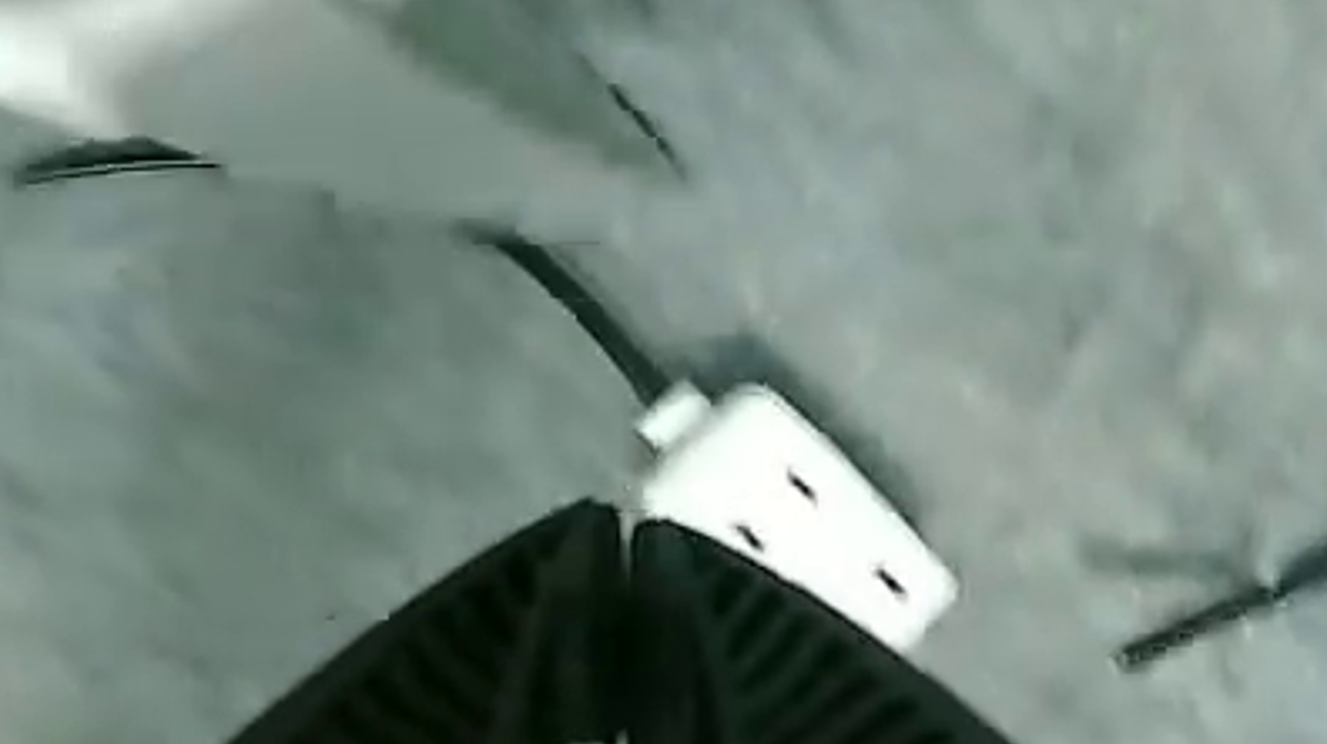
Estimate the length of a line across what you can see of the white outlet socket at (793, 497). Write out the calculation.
True size ≈ 5.9 cm
Opposite edges: (644, 418), (957, 585)
Apparent size = √((957 - 644)² + (585 - 418)²) = 355 px
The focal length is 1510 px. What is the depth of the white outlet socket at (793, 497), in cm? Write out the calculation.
Depth = focal length × true size / apparent size = 1510 × 5.9 / 355 = 25.1 cm
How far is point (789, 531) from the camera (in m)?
0.244
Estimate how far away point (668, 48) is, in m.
0.274
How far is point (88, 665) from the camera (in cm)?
24.5
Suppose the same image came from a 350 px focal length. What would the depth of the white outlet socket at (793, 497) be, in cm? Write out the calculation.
Depth = focal length × true size / apparent size = 350 × 5.9 / 355 = 5.8 cm
